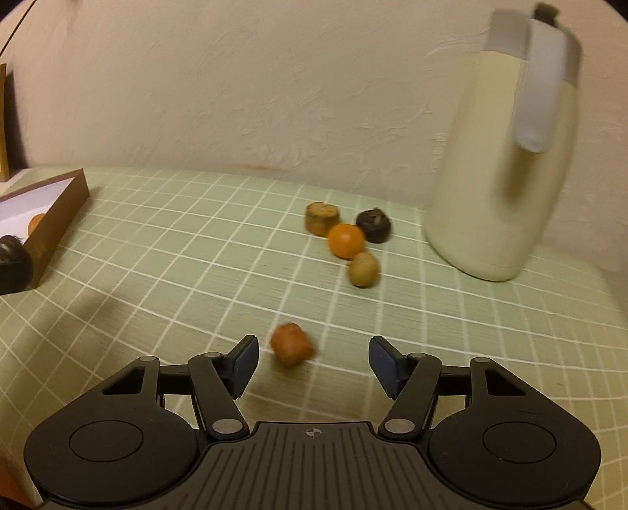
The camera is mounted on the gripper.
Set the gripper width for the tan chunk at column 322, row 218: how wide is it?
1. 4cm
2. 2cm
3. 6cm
1
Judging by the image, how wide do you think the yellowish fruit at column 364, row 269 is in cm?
3cm.
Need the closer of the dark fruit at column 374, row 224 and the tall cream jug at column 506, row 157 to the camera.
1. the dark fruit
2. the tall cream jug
2
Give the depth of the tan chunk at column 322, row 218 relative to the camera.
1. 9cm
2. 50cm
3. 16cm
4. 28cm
4
